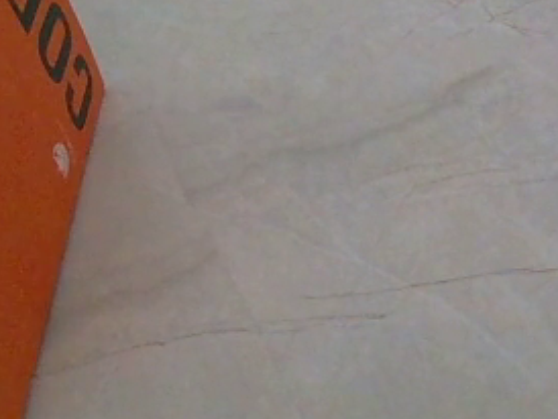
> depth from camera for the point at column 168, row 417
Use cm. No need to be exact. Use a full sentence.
The point at column 168, row 417 lies at roughly 18 cm from the camera.
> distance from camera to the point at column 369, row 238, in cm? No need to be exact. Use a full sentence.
The estimated depth of the point at column 369, row 238 from the camera is 20 cm.
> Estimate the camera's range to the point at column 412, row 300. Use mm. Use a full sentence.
The z-distance from the camera to the point at column 412, row 300 is 187 mm.
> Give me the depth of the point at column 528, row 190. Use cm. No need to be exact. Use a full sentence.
The depth of the point at column 528, row 190 is 20 cm.
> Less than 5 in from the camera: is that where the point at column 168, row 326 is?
Nope
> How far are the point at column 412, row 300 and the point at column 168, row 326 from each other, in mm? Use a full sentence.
In the real scene, the point at column 412, row 300 and the point at column 168, row 326 are separated by 58 mm, point to point.
